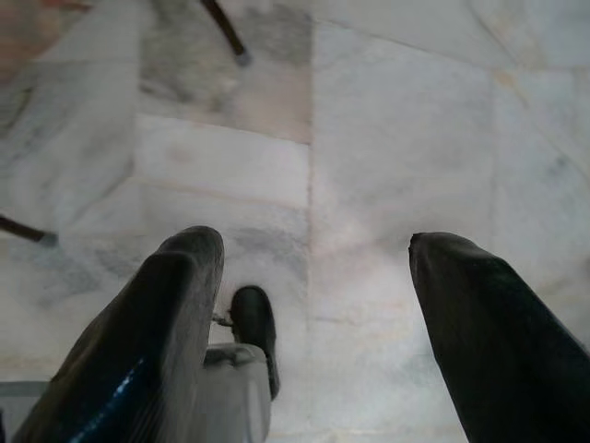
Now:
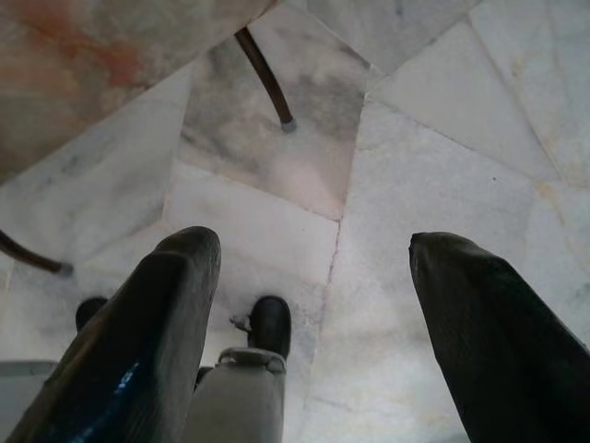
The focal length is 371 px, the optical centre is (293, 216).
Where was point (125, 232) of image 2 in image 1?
[102, 192]
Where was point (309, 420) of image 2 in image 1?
[315, 340]
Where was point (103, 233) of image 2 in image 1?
[80, 197]
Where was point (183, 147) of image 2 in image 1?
[144, 99]
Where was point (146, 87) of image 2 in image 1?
[82, 9]
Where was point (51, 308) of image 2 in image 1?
[42, 281]
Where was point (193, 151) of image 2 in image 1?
[153, 102]
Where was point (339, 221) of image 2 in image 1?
[309, 143]
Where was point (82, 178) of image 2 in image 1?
[49, 148]
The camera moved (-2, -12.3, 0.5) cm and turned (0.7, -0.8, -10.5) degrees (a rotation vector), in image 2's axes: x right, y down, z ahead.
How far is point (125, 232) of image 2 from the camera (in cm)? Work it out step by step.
Same point in image 1: (102, 192)
Lens distortion: small
Corrected for the turn = (102, 192) rotated by (-0.7, 0.8, 10.5) degrees = (116, 163)
Disparity in y = 163 − 232 = -69 px
Pixels from centre = 163 − 216 = -53 px
Depth = (focal length × move down − pixels from centre × move ahead) / disparity = (371 × (-12.3) − (-53) × 0.5) / (-69) = (-4563.3 − (-26.5)) / (-69) = -4536.8 / (-69) = 65.8 cm
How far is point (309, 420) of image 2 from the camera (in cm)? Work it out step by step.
Same point in image 1: (315, 340)
Lens distortion: small
Corrected for the turn = (315, 340) rotated by (-0.7, 0.8, 10.5) degrees = (297, 348)
Disparity in y = 348 − 420 = -72 px
Pixels from centre = 348 − 216 = 132 px
Depth = (focal length × move down − pixels from centre × move ahead) / disparity = (371 × (-12.3) − 132 × 0.5) / (-72) = (-4563.3 − 66) / (-72) = -4629.3 / (-72) = 64.3 cm
